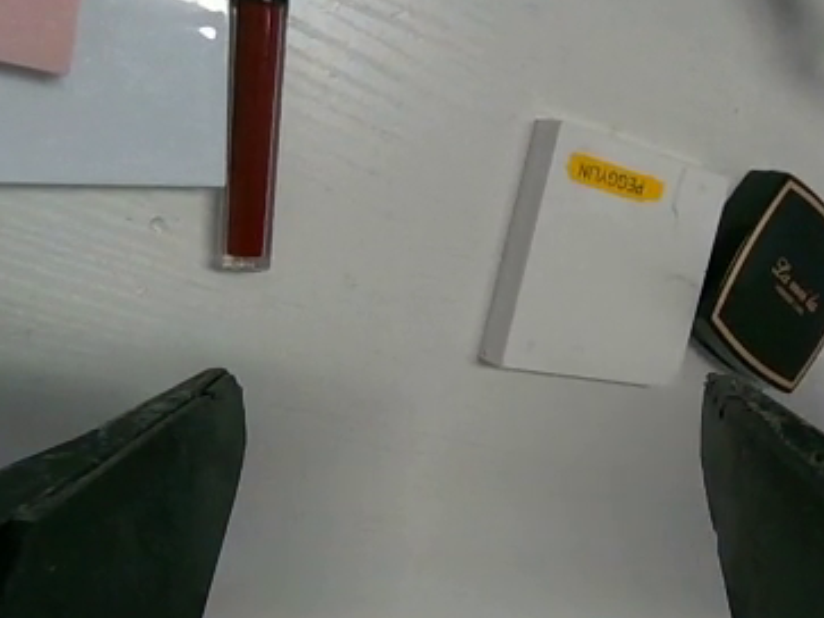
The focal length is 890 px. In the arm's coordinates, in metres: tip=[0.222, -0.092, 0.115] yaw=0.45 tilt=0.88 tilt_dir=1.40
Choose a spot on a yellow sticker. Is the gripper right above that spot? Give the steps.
Yellow sticker: at (616, 180)
Where the gripper would land: (252, 290)
Error right in the picture ≈ 0.112 m
Error up in the picture ≈ 0.025 m
Picture right, in the arm's axes = (cos(yaw), sin(yaw)) = (cos(0.45), sin(0.45)) = (0.900, 0.435)
Picture up, in the arm's axes = (-sin(yaw), cos(yaw)) = (-0.435, 0.900)
Move = error right * picture right + error up * picture up = 0.112 * (0.900, 0.435) + 0.025 * (-0.435, 0.900) = (0.090, 0.071) m
Target = tip + move = (0.222, -0.092) + (0.090, 0.071) = (0.312, -0.021) m
Length of the move = sqrt(0.090^2 + 0.071^2) = 0.115 m
Lined up (within 0.02 m)? 0.115 >= 0.02, so no
